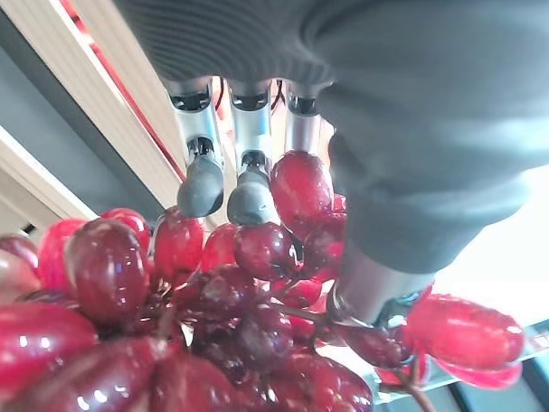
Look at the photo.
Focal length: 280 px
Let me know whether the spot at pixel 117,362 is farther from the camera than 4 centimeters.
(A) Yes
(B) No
(A)
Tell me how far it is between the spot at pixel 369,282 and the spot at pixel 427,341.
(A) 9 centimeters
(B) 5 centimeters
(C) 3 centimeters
(C)
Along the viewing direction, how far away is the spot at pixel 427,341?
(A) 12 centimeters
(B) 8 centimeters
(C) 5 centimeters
(B)
